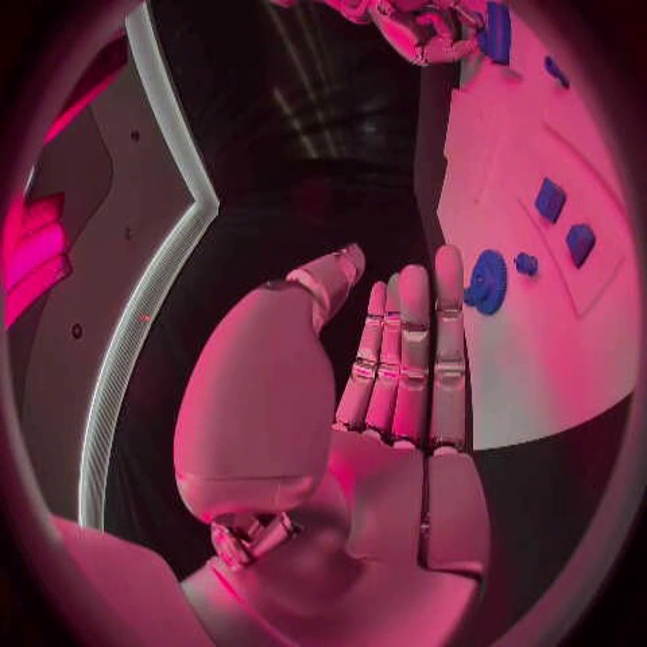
Question: Tell me the distance from the camera to the spot at pixel (220, 285). A rough figure will do.
Answer: 103cm

Question: Which one's nearer, the spot at pixel (208, 178) or the spot at pixel (177, 302)?
Answer: the spot at pixel (177, 302)

Question: So which is further, the spot at pixel (181, 339) or the spot at pixel (200, 202)?
Answer: the spot at pixel (200, 202)

Question: What's the range from the camera to the spot at pixel (178, 182)? A rough figure will do.
Answer: 101cm

Question: From the spot at pixel (177, 302), how far is the spot at pixel (181, 339)? A rough figure will do.
Answer: 28cm

Question: How far from the camera would you say the spot at pixel (190, 163) is? A rough figure will do.
Answer: 104cm

